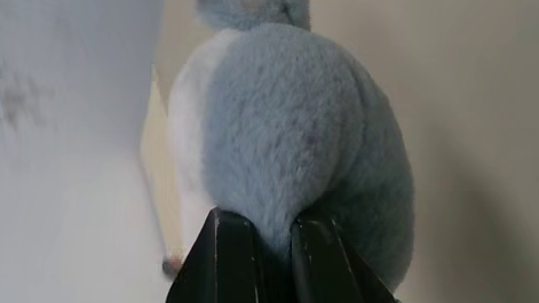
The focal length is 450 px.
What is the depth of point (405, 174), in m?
0.10
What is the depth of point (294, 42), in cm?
8.9
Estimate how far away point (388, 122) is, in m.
0.10
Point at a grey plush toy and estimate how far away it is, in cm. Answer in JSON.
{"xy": [285, 127], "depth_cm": 8.1}
